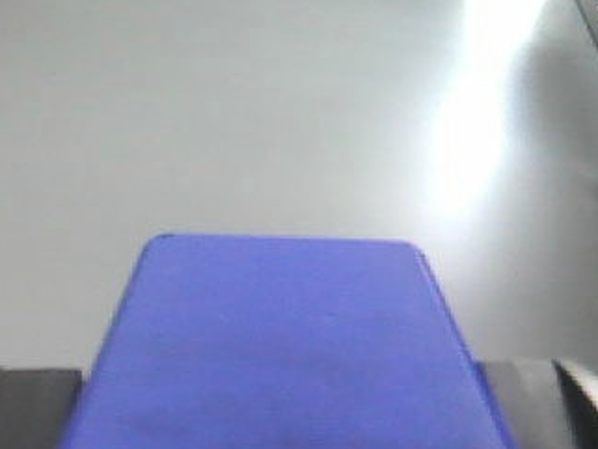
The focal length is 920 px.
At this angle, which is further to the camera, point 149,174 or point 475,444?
point 149,174

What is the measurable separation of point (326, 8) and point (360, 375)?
8.742ft

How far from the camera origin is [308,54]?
241.7 cm

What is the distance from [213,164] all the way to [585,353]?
820 millimetres

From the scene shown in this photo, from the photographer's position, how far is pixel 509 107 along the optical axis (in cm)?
233.6

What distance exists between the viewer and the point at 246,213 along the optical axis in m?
1.82

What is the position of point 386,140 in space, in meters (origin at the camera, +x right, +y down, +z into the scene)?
(0.203, -0.195, 2.122)

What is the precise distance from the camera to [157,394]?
8.7 cm

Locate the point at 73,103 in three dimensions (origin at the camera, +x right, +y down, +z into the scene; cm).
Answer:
(-51.1, -27.5, 206.5)

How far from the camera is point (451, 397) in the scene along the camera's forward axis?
0.09 metres

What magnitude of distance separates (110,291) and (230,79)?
0.82 meters

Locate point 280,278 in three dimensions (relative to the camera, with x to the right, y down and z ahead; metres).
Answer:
(-0.002, 0.006, 0.108)

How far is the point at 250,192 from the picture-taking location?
1.87 m

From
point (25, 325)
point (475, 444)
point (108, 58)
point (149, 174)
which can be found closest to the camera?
point (475, 444)

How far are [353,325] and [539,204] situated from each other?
1970mm

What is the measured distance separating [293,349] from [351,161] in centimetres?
194.2

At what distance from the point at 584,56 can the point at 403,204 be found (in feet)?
3.34

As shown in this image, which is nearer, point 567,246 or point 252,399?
point 252,399

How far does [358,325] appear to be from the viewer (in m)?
0.10

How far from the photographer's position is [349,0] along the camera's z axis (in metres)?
2.73

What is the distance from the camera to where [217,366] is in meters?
0.09

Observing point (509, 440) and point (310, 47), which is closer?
point (509, 440)

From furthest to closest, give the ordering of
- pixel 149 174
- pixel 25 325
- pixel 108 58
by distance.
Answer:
1. pixel 108 58
2. pixel 149 174
3. pixel 25 325
